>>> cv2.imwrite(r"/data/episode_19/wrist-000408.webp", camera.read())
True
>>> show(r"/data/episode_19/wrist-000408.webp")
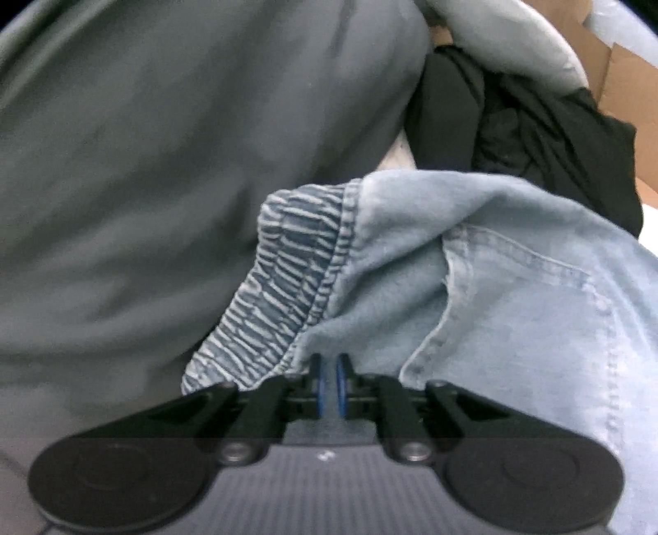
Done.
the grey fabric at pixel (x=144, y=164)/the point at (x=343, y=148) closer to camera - the grey fabric at pixel (x=144, y=164)
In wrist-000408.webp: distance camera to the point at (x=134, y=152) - 107mm
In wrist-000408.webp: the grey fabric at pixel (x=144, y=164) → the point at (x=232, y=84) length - 62mm
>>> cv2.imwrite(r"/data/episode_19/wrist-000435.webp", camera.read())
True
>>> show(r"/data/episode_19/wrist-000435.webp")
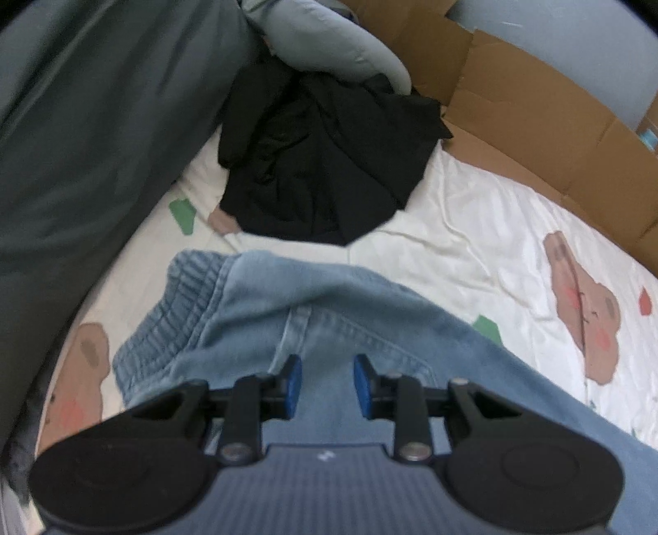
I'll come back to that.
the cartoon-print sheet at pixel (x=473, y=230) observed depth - 347mm
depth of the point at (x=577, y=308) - 318mm
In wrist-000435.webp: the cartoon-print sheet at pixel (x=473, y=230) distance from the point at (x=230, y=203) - 293mm
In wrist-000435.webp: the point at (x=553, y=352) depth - 292mm
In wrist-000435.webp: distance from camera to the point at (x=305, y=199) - 309mm
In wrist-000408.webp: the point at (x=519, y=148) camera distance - 201mm
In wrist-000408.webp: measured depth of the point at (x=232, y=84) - 127mm
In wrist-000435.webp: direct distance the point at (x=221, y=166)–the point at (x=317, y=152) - 110mm
